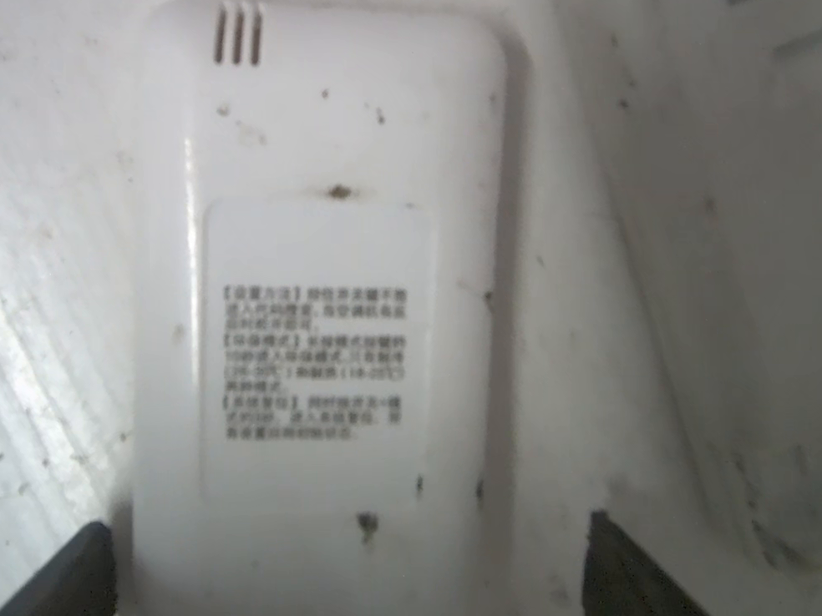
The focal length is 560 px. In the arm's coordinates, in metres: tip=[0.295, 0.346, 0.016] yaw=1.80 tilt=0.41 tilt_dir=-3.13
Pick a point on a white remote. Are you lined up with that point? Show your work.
White remote: pixel (310, 300)
Spot straight below the gripper: (349, 549)
Offset right in the image ≈ -0.006 m
Offset up in the image ≈ 0.043 m
Image right, in the arm's axes = (cos(yaw), sin(yaw)) = (cos(1.80), sin(1.80)) = (-0.227, 0.974)
Image up, in the arm's axes = (-sin(yaw), cos(yaw)) = (-0.974, -0.227)
Move = offset right × image right + offset up × image up = -0.006 × (-0.227, 0.974) + 0.043 × (-0.974, -0.227) = (-0.041, -0.016) m
Target = tip + move = (0.295, 0.346) + (-0.041, -0.016) = (0.254, 0.330) m
Distance to move = √((-0.041)² + (-0.016)²) = 0.044 m
Lined up (within 0.02 m)? 0.044 ≥ 0.02, so no
